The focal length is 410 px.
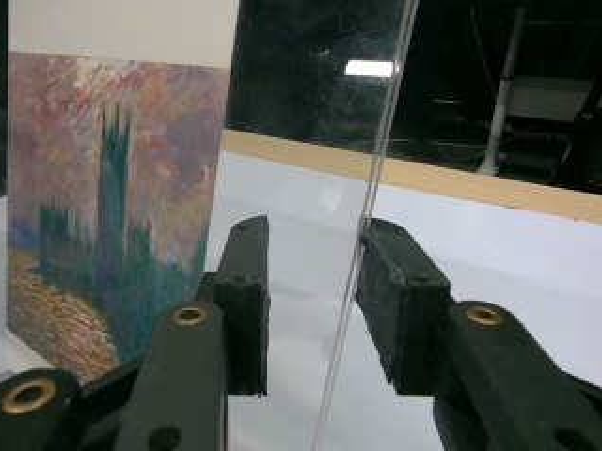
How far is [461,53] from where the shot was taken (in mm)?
1696

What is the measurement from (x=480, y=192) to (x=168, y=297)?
41.0cm

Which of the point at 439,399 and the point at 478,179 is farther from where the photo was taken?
the point at 478,179

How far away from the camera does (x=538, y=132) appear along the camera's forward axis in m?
1.767

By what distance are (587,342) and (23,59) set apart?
36.2cm

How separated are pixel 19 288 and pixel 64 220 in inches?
2.09

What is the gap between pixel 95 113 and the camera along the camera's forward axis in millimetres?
164

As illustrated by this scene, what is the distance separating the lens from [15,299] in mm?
200

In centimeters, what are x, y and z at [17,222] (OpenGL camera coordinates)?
(-13.8, 0.1, -19.1)

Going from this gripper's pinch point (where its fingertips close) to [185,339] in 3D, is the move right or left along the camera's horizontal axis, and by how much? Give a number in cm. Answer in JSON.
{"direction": "left", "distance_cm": 2.1}

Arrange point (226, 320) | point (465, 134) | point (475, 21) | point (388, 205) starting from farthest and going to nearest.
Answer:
point (465, 134), point (475, 21), point (388, 205), point (226, 320)

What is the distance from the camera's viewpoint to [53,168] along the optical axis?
0.579 ft

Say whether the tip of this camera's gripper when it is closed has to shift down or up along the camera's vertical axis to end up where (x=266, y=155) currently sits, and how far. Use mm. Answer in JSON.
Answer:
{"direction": "up", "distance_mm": 27}

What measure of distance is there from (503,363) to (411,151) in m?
1.873

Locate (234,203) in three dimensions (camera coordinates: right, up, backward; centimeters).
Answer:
(-2.1, 0.7, -12.7)

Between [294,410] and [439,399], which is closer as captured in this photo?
[439,399]

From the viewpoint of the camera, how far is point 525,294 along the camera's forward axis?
1.036 ft

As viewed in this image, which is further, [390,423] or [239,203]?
[390,423]

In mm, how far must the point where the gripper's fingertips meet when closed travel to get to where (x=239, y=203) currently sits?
28

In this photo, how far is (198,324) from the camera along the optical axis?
6.6cm

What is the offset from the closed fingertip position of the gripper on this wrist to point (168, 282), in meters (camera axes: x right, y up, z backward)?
(-0.054, -0.016, -0.044)

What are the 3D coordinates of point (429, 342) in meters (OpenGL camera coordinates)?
(0.024, -0.022, -0.077)

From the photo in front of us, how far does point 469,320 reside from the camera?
0.225ft

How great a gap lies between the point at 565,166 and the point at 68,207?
111.6 cm

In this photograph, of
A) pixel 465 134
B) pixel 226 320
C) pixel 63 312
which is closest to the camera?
pixel 226 320

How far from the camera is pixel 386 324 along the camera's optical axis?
3.28 inches

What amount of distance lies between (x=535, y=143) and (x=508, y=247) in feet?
5.599
